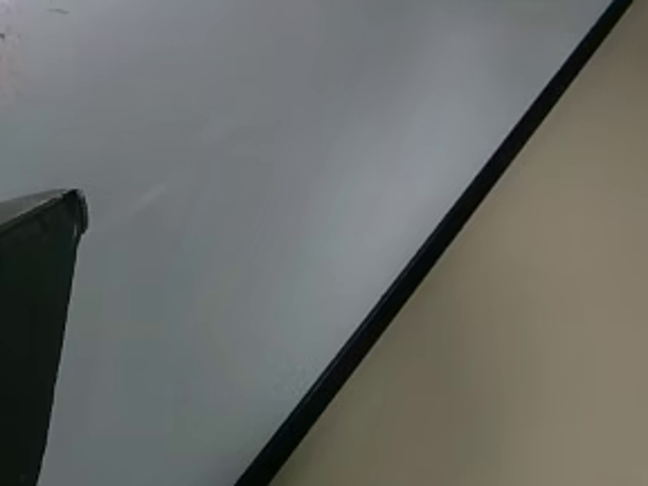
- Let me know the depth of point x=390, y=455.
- 16.3 cm
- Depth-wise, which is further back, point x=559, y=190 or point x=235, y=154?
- point x=559, y=190
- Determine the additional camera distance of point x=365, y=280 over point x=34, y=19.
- 3.3 cm
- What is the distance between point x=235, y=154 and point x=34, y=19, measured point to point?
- 4.1 cm
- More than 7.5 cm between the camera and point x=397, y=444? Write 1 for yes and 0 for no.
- 1
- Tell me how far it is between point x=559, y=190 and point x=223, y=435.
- 9.3 cm
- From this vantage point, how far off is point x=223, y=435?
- 15.1 cm
